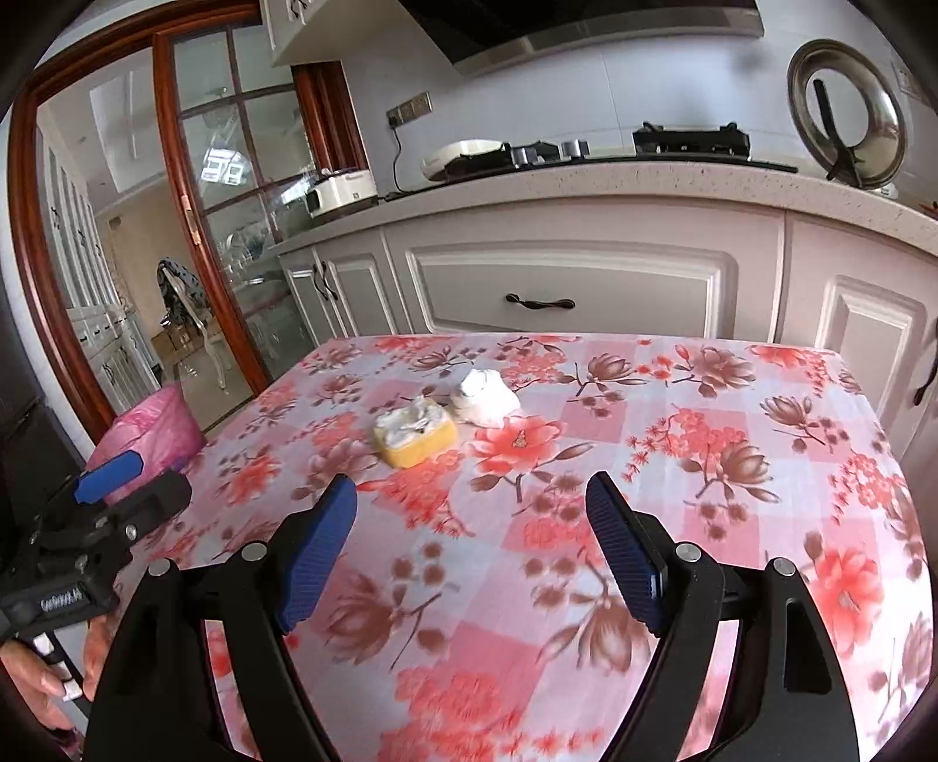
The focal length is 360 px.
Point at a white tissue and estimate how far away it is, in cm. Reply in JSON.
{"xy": [483, 400], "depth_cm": 29.9}
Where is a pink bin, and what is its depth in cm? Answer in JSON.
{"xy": [164, 424], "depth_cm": 36.4}
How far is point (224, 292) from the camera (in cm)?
115.2
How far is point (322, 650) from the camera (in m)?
0.166
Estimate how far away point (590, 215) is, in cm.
41.5
